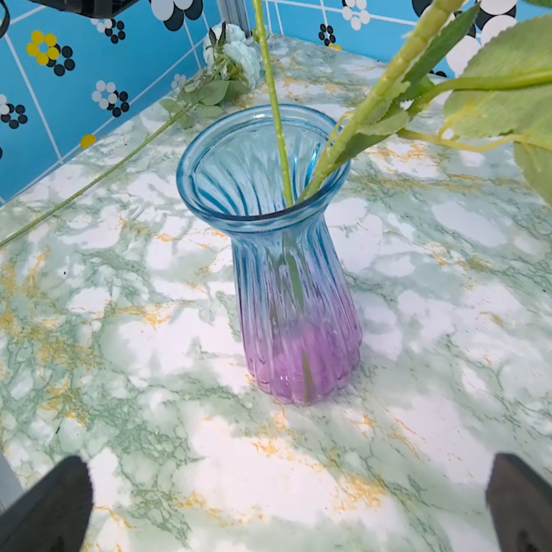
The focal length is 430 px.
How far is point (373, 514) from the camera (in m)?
0.314
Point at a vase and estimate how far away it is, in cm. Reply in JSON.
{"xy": [294, 301], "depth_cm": 28.4}
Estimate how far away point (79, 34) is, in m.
0.688
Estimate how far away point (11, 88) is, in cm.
64.7
